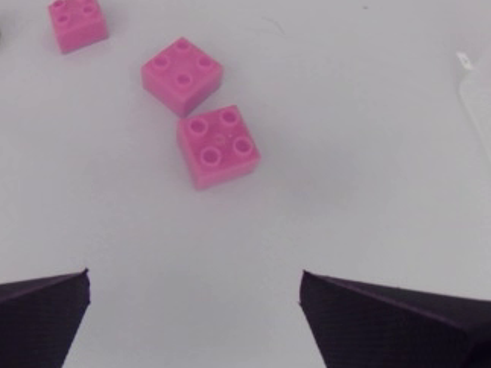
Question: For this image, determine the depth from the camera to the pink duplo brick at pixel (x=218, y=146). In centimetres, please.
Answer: 16

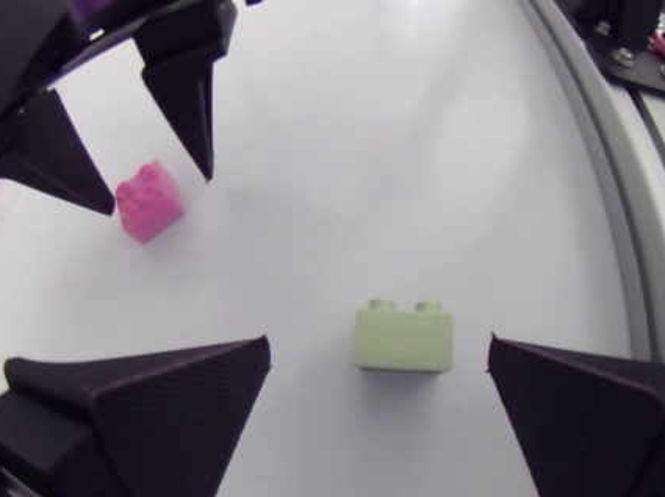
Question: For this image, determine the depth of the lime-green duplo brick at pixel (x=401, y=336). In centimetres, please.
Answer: 11

